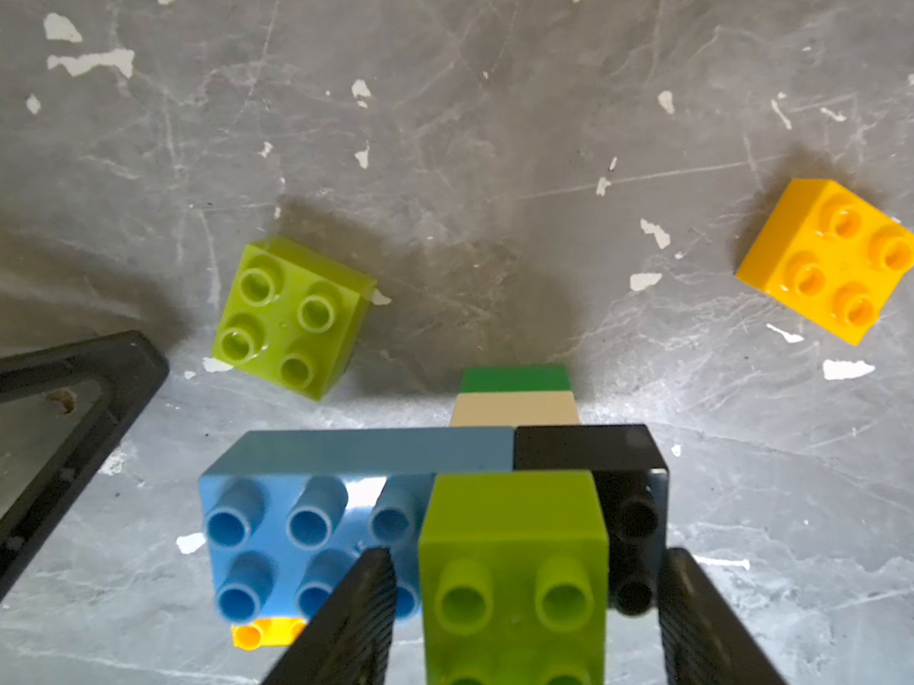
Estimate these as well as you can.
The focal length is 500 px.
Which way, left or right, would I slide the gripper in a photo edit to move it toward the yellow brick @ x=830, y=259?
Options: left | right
right
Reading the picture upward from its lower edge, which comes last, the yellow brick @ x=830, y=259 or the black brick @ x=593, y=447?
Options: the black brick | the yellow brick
the yellow brick
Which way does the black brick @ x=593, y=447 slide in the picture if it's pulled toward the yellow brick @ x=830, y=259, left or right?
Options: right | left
right
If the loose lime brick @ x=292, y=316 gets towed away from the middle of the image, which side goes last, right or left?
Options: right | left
right
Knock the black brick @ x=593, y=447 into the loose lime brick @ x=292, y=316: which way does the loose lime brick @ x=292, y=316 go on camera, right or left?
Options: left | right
left
